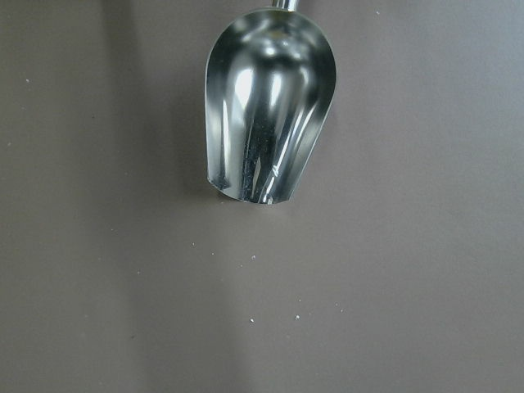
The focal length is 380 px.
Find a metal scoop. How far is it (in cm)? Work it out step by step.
Pixel: (272, 73)
Edges: (205, 101), (330, 101)
Apparent size = 330 - 205 = 125 px
Actual size: about 9.6 cm
Depth = focal length * actual size / apparent size = 380 * 9.6 / 125 = 29.2 cm
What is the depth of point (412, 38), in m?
0.313
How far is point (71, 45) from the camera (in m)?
0.323
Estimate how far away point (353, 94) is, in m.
0.317
